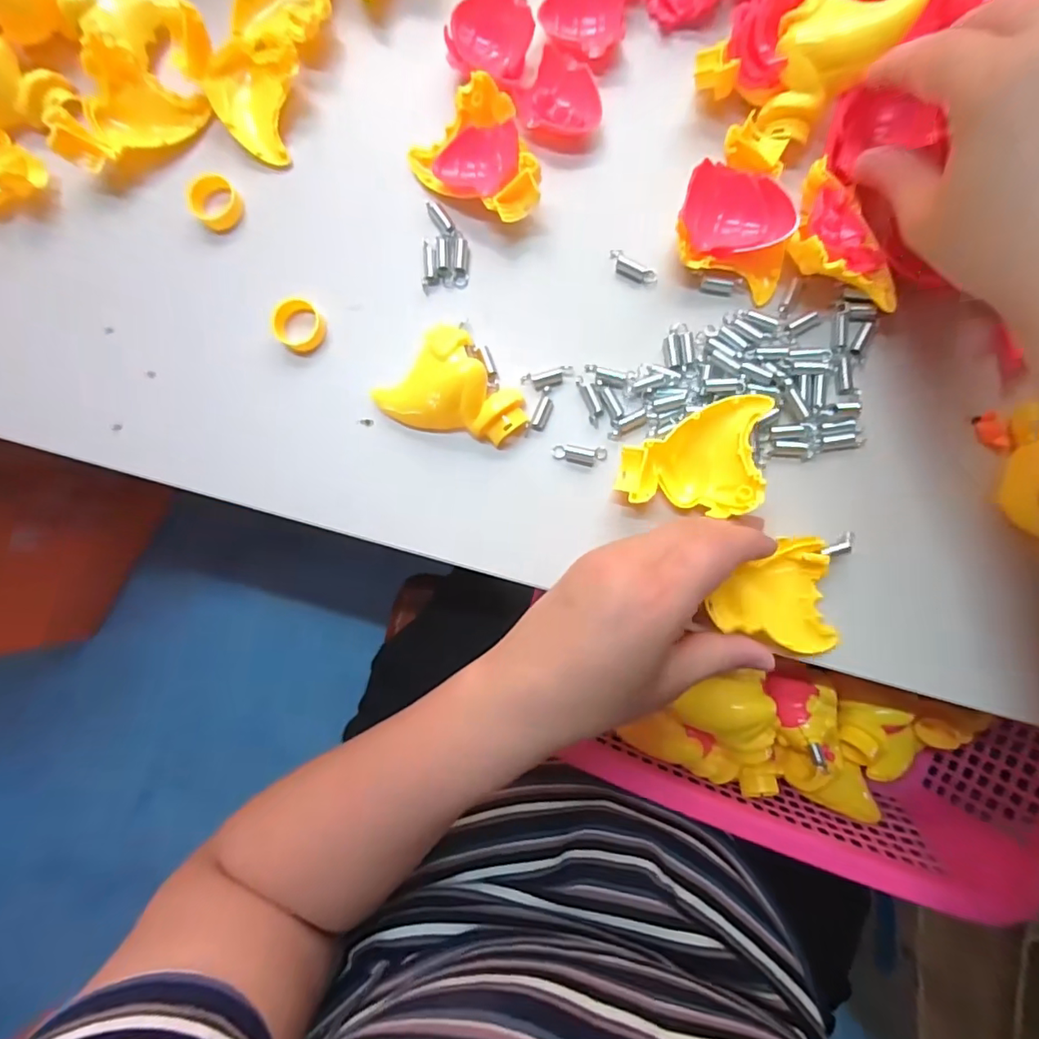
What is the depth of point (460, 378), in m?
0.268
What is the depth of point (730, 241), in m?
0.256
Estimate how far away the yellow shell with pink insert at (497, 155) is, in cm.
27.8
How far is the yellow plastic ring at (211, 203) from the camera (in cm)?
29.5
